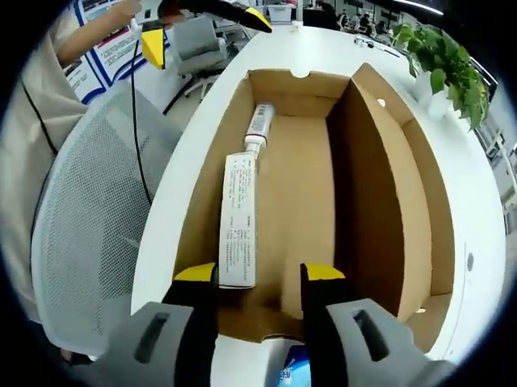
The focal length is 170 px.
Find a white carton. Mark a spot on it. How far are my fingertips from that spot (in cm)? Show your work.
Where the fingertips would meet: at (273, 259), depth ≈ 12.8 cm
White carton: at (237, 231), depth ≈ 12.6 cm
Ahead = object depth - fingertip depth = 12.6 - 12.8 = -0.2 cm
Right of the fingertips ≈ -2.7 cm
Down from the fingertips ≈ -2.4 cm
Distance = sqrt(ahead^2 + right^2 + down^2) = sqrt((-0.2)^2 + (-2.7)^2 + (-2.4)^2) = 3.6 cm
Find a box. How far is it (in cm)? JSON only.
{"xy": [352, 193], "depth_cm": 17.6}
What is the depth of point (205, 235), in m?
0.136
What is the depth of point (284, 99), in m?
0.240
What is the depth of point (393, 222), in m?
0.099
